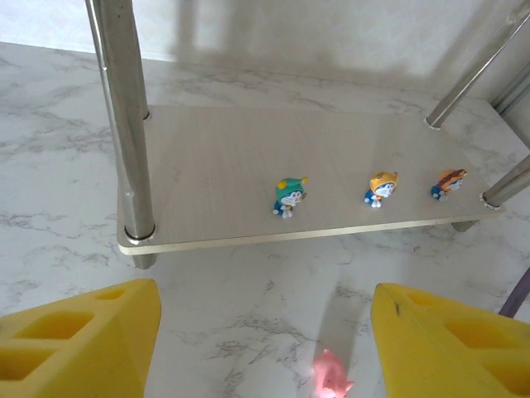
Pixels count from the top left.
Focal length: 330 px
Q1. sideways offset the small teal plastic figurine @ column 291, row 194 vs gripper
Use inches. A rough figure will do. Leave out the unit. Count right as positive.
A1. +1

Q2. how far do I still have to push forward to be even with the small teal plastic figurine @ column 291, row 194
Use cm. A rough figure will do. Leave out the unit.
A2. 21

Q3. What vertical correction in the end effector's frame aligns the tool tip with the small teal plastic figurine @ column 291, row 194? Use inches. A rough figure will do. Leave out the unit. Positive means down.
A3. +3

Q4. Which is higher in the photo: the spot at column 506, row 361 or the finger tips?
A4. The finger tips.

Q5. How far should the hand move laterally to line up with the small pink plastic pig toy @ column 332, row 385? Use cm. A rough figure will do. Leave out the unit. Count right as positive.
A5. +6

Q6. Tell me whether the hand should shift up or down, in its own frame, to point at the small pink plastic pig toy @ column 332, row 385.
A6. down

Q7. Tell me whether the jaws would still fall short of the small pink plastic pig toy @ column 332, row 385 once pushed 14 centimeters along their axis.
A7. No.

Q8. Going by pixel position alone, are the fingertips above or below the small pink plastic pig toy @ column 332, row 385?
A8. Above.

